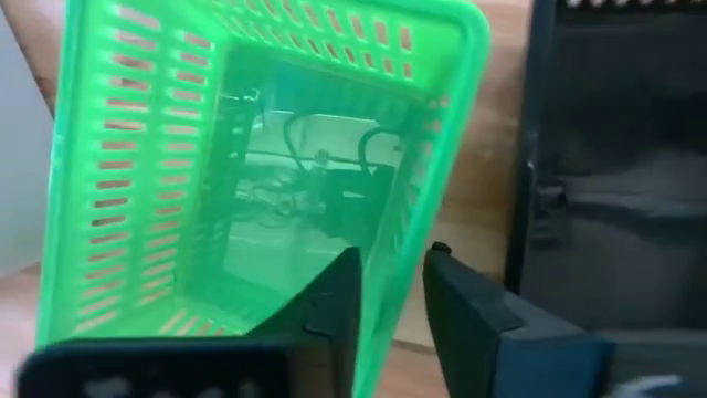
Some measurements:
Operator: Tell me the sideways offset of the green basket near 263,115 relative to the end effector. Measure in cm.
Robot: left 5.2 centimetres
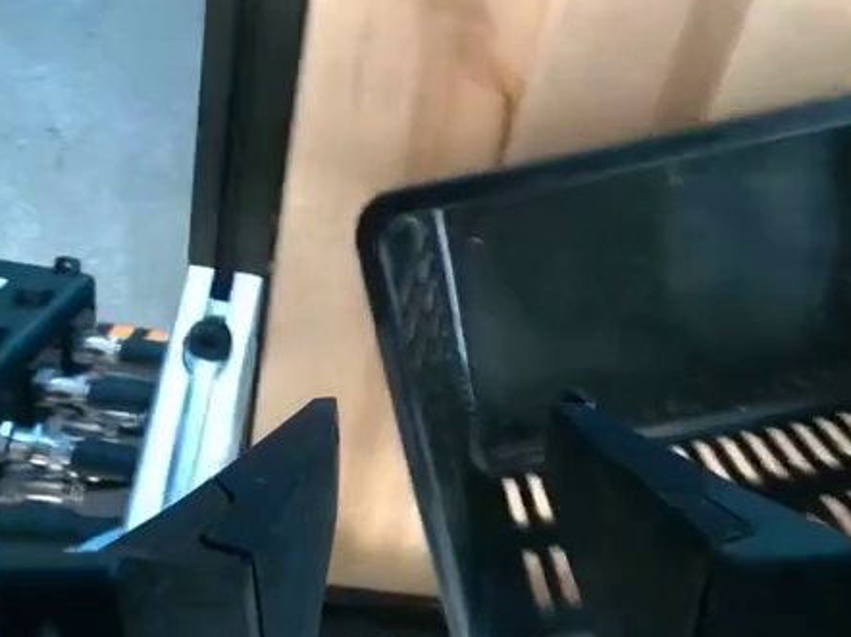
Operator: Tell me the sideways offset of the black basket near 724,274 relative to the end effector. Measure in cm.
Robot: right 7.9 centimetres
